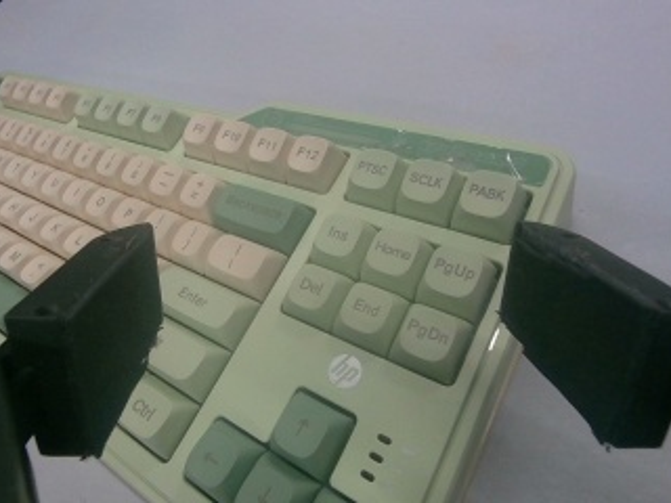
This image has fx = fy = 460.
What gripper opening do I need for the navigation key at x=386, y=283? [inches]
I'd estimate 0.6 in.
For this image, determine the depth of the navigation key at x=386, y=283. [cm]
Roughly 13.7 cm.
